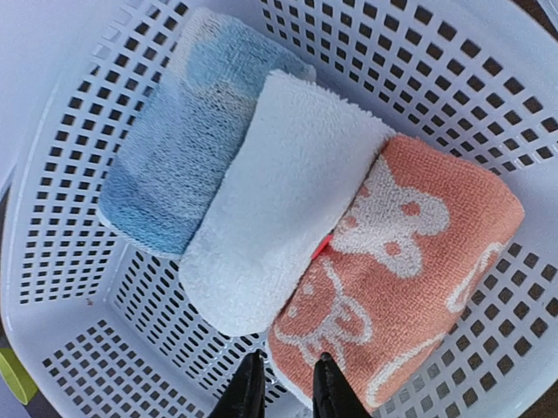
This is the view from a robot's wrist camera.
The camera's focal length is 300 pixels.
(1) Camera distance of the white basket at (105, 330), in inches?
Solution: about 9 in
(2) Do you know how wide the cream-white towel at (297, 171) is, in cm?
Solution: about 5 cm
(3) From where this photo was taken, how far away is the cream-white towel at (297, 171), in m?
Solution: about 0.11 m
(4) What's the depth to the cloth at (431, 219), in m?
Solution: about 0.10 m
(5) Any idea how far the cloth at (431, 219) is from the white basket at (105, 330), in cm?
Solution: about 27 cm
